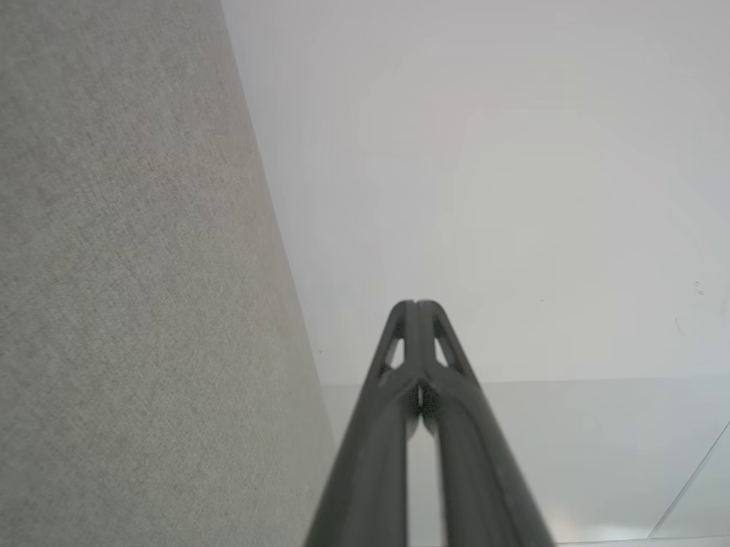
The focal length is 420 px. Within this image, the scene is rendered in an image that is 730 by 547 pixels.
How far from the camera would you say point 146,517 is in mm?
211

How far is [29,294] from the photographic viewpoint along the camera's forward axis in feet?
0.502

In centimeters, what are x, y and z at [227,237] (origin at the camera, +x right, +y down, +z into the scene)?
(-9.0, -2.4, 28.6)

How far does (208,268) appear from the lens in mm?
260

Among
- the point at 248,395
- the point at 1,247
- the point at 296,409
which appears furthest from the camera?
the point at 296,409

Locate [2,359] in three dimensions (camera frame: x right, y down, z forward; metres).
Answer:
(-0.117, 0.027, 0.145)

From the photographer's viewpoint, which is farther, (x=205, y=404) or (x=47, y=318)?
(x=205, y=404)

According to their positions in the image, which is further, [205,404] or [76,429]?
[205,404]

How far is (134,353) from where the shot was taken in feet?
0.662

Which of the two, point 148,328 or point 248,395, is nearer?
point 148,328

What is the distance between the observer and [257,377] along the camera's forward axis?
12.77 inches

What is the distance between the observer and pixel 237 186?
0.301 metres

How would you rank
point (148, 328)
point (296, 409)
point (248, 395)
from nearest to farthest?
point (148, 328) < point (248, 395) < point (296, 409)

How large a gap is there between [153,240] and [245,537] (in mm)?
223

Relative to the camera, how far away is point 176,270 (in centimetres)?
23.1

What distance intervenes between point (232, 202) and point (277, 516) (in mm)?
261

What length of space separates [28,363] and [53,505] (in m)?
0.055

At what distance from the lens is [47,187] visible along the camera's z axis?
6.23 inches

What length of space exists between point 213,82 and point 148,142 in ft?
0.285

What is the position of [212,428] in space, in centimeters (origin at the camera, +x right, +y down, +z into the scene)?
(-9.0, 9.2, 26.4)

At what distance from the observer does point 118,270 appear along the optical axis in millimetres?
192

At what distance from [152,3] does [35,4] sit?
0.078 metres

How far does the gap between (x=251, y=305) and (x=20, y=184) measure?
0.181m
